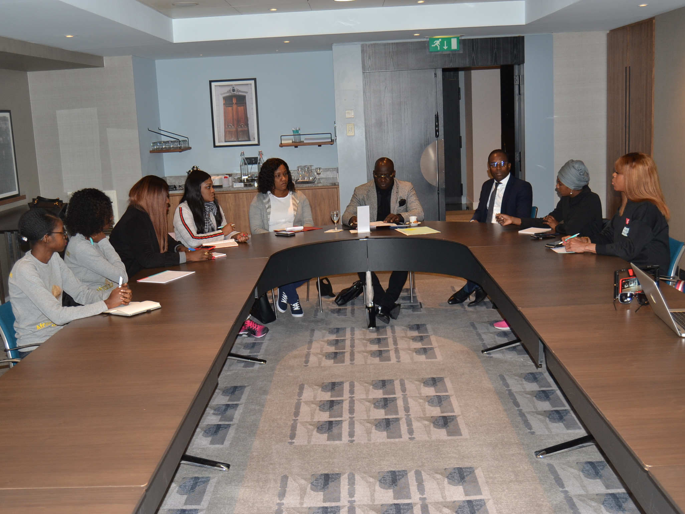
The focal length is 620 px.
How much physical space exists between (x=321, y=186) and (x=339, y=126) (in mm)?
734

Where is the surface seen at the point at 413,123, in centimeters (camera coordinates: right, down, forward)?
(85, -159, 740)

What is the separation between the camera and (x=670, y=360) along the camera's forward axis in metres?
2.16

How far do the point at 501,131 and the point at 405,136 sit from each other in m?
1.79

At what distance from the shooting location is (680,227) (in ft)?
19.8

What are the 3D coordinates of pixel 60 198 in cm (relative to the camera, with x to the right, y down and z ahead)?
(-329, -68, 714)

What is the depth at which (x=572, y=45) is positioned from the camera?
7234 millimetres

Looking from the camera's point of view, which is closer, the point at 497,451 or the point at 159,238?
the point at 497,451

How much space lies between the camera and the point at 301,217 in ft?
18.2

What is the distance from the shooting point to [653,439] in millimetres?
1647

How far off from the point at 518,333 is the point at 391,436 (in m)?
0.85

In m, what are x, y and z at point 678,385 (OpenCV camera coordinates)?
(1.05, 0.40, 1.97)

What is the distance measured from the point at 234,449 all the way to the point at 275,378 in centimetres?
92

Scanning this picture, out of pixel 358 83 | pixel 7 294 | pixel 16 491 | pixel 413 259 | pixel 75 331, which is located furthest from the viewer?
pixel 358 83

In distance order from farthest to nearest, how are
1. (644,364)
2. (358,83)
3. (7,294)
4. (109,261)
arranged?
1. (358,83)
2. (7,294)
3. (109,261)
4. (644,364)

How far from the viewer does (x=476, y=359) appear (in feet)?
14.0

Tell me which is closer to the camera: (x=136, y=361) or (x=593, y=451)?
(x=136, y=361)

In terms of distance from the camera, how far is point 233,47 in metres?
6.88

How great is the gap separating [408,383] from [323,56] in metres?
5.12

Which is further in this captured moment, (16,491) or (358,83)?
(358,83)

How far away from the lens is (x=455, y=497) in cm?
268

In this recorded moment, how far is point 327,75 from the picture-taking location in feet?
25.6

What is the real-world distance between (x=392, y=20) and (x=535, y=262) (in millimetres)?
3771
